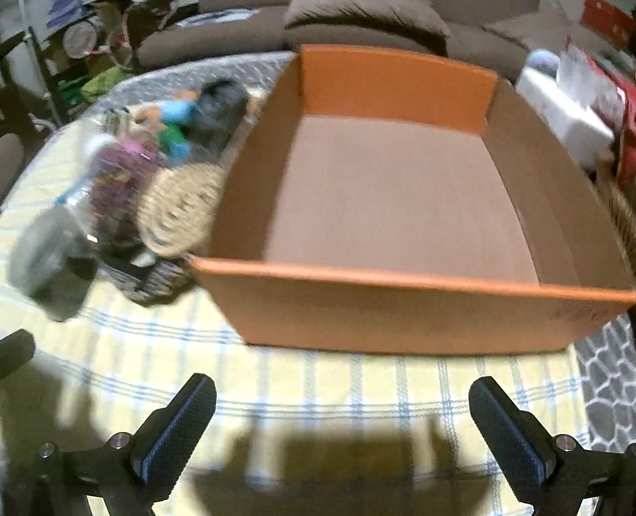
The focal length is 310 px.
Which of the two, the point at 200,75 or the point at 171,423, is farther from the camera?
the point at 200,75

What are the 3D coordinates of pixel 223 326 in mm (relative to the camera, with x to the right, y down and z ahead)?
(-65, 45, 198)

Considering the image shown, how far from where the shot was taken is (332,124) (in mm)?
340

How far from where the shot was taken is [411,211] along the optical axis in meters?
0.257

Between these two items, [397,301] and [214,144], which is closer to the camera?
[397,301]

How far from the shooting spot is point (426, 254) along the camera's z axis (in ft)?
0.753

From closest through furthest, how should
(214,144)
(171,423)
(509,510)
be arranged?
1. (171,423)
2. (509,510)
3. (214,144)

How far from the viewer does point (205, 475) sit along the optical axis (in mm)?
141

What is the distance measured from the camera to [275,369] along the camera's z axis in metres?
0.181

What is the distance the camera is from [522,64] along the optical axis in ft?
2.601

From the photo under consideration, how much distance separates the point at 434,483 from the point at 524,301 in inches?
4.70

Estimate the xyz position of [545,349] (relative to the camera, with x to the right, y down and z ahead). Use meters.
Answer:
(0.169, 0.065, 0.174)

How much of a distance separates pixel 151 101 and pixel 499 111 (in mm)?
535

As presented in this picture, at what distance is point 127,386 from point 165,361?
0.121 ft

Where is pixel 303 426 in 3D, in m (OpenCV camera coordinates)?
(-0.010, 0.098, 0.159)

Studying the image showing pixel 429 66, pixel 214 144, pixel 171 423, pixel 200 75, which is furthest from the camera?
pixel 200 75

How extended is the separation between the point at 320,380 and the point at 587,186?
243mm

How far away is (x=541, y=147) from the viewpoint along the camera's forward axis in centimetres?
21.9

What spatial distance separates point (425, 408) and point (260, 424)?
10.1 centimetres

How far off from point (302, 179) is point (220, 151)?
0.081m

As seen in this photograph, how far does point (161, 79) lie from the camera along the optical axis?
0.498m

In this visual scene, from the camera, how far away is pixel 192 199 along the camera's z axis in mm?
210

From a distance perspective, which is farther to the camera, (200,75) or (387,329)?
(200,75)
